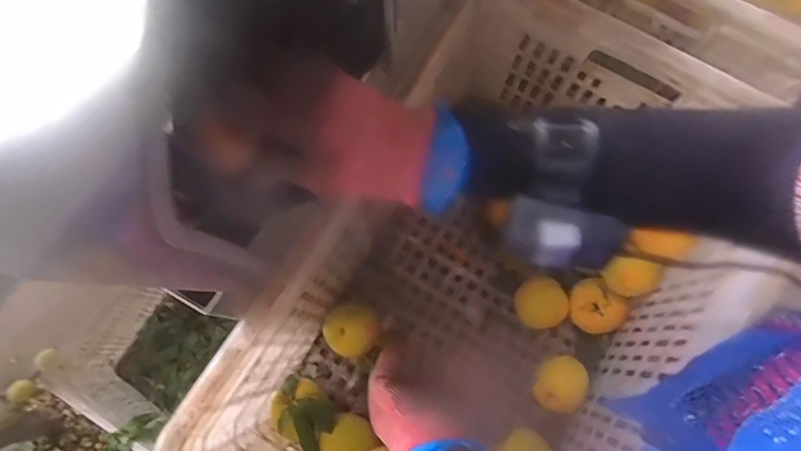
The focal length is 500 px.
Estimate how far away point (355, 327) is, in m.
0.607
